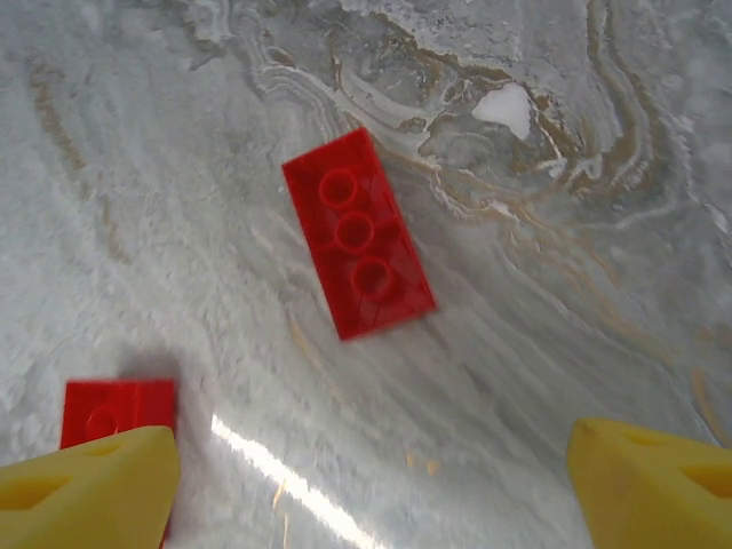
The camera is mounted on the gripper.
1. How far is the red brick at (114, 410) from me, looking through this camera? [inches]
6 in
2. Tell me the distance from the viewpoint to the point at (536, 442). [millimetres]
143 mm
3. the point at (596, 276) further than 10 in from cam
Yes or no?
no
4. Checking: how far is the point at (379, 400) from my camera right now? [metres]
0.16 m
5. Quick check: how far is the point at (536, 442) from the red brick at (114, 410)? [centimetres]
14 cm
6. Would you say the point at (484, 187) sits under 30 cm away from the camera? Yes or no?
yes
